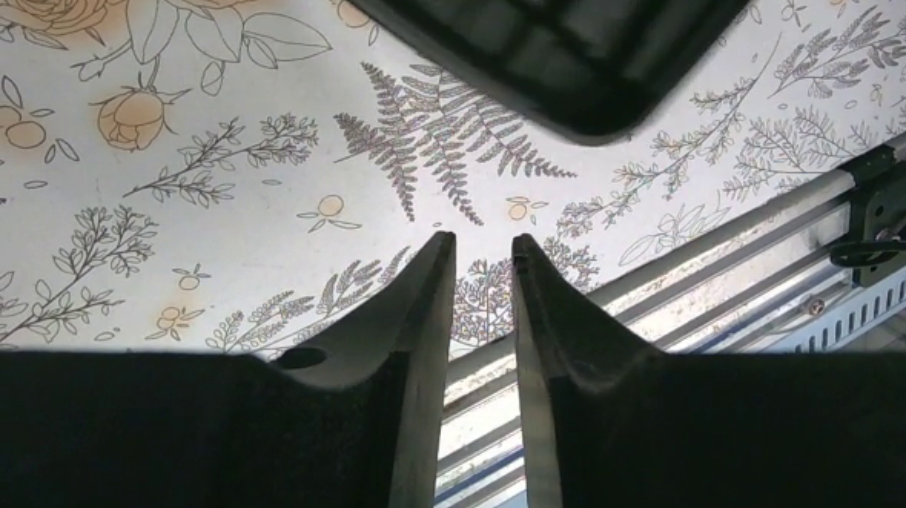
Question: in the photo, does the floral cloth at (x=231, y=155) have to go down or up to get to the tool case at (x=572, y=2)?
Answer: Up

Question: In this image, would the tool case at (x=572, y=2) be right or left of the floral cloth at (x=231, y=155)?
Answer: Right

